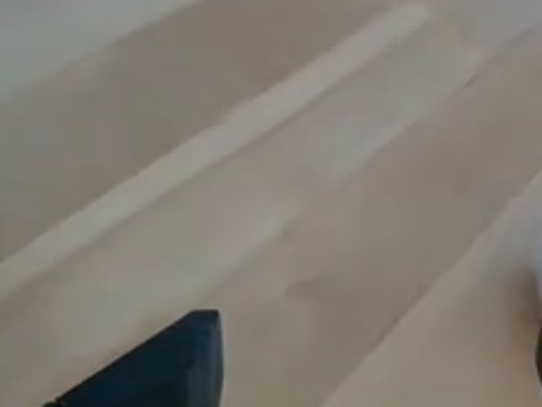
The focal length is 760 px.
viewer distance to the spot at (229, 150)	274 millimeters.
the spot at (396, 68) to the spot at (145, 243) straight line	143 millimeters.
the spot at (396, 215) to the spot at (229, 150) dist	67 millimeters.
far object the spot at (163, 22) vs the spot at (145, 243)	The spot at (163, 22).
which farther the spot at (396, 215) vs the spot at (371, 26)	The spot at (371, 26).
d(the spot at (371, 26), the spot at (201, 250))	143 millimeters.
